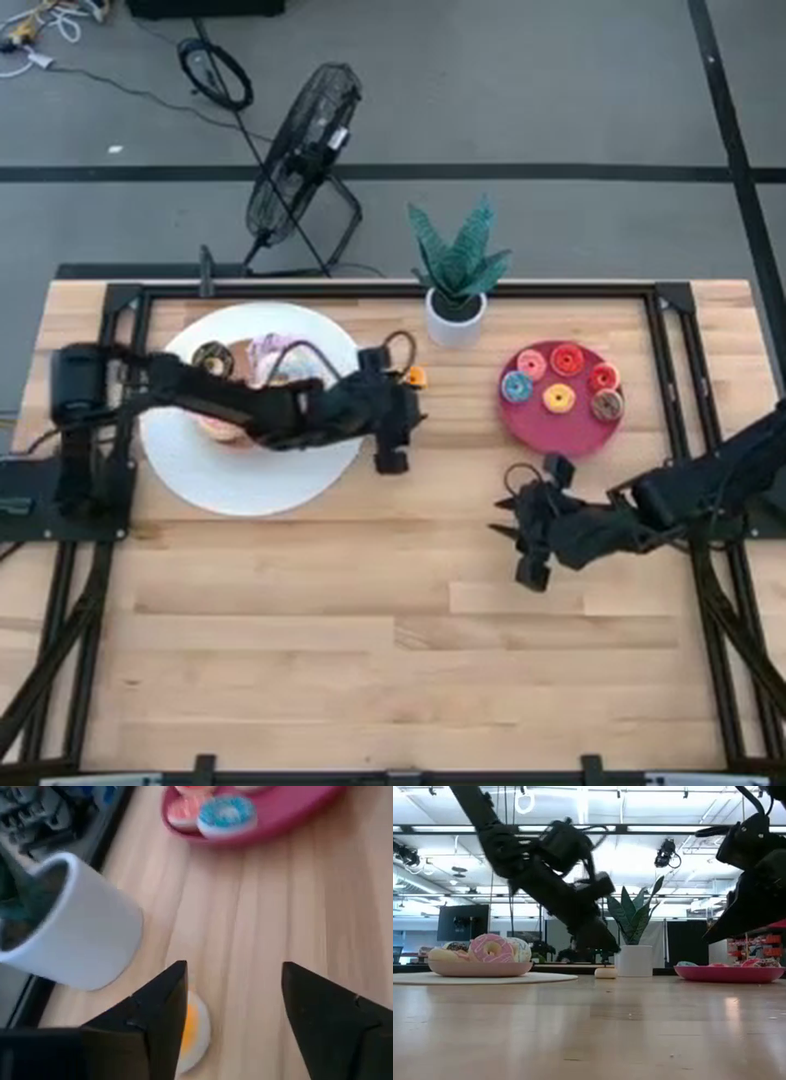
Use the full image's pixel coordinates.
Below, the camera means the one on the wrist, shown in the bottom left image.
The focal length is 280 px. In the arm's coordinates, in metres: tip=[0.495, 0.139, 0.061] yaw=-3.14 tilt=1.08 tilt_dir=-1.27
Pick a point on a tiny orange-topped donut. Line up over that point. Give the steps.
Tiny orange-topped donut: at (194, 1026)
Spot straight below the gripper: (282, 1022)
Gap right in the picture ≈ -0.047 m
Gap up in the picture ≈ 0.000 m
Picture right, in the arm's axes = (cos(yaw), sin(yaw)) = (cos(-3.14), sin(-3.14)) = (-1.000, -0.002)
Picture up, in the arm's axes = (-sin(yaw), cos(yaw)) = (0.002, -1.000)
Move = gap right · picture right + gap up · picture up = -0.047 · (-1.000, -0.002) + 0.000 · (0.002, -1.000) = (0.047, 0.000) m
Target = tip + move = (0.495, 0.139) + (0.047, 0.000) = (0.542, 0.139) m
Distance to move = √(0.047² + 0.000²) = 0.047 m
Already lined up (within 0.02 m)? 0.047 ≥ 0.02, so no
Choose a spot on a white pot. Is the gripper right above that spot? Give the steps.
White pot: at (62, 930)
Spot straight below the gripper: (282, 1022)
Gap right in the picture ≈ -0.123 m
Gap up in the picture ≈ 0.062 m
Picture right, in the arm's axes = (cos(yaw), sin(yaw)) = (cos(-3.14), sin(-3.14)) = (-1.000, -0.002)
Picture up, in the arm's axes = (-sin(yaw), cos(yaw)) = (0.002, -1.000)
Move = gap right · picture right + gap up · picture up = -0.123 · (-1.000, -0.002) + 0.062 · (0.002, -1.000) = (0.123, -0.062) m
Target = tip + move = (0.495, 0.139) + (0.123, -0.062) = (0.618, 0.077) m
Distance to move = √(0.123² + (-0.062)²) = 0.138 m
Lined up (within 0.02 m)? 0.138 ≥ 0.02, so no
